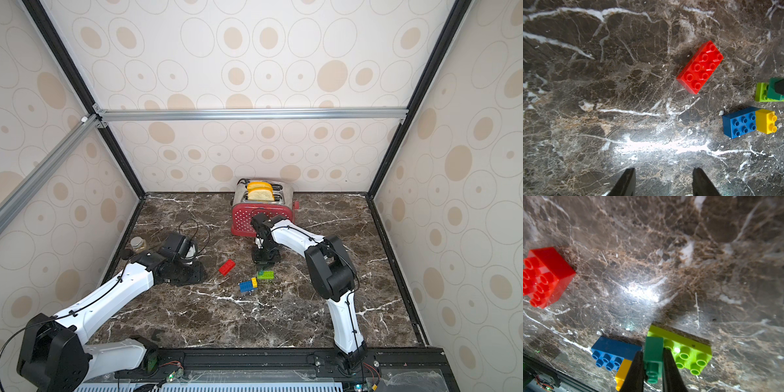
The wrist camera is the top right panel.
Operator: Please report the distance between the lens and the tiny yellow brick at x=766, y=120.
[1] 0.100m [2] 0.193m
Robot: 2
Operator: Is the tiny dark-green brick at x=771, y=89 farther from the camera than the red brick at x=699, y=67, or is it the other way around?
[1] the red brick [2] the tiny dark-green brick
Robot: 2
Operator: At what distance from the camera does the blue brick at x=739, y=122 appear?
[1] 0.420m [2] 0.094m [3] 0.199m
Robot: 3
